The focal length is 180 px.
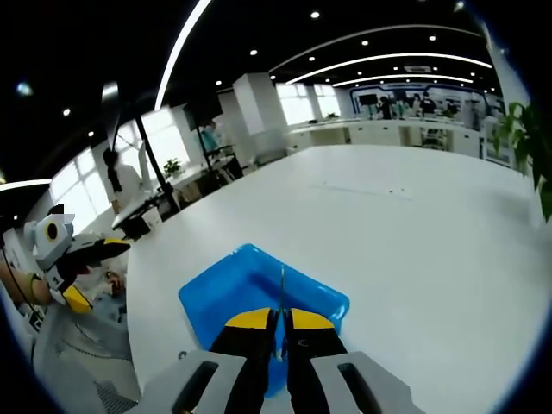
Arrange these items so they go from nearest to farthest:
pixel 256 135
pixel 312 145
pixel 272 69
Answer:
pixel 256 135 < pixel 312 145 < pixel 272 69

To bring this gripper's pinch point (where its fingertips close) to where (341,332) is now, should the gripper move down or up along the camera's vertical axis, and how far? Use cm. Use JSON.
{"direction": "down", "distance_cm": 5.4}

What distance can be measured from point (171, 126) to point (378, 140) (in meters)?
4.217

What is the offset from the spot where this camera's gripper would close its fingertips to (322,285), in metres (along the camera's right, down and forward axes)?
(0.036, -0.003, 0.029)

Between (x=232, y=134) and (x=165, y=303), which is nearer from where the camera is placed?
(x=165, y=303)

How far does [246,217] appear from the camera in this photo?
453mm

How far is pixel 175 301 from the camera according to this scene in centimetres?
25.0

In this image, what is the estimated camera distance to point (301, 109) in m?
4.962

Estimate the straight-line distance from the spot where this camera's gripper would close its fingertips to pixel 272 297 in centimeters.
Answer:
10.0

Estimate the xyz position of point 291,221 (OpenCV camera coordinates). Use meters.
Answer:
(0.028, 0.001, 0.377)

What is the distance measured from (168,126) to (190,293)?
14.871ft

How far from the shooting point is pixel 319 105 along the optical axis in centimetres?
520.8

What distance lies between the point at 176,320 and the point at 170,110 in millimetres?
4694

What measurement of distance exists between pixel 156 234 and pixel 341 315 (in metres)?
0.651

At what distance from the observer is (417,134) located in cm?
267.7

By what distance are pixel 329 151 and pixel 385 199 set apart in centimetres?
63.0

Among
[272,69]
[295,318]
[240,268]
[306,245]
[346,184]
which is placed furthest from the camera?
[272,69]

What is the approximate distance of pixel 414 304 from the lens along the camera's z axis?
0.146 metres

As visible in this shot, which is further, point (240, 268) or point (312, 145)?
point (312, 145)

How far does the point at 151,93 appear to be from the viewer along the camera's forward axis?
2.279m

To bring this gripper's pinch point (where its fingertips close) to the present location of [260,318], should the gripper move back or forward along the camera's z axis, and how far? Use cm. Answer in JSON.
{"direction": "back", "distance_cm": 4.0}

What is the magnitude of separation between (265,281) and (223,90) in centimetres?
515.5

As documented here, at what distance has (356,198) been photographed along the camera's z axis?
384mm

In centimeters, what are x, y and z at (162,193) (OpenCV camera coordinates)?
(-55.6, -13.2, 74.3)

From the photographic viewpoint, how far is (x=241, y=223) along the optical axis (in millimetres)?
431

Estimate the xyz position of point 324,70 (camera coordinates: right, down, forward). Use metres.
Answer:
(1.352, -4.390, 3.822)

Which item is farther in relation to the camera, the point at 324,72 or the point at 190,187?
the point at 324,72
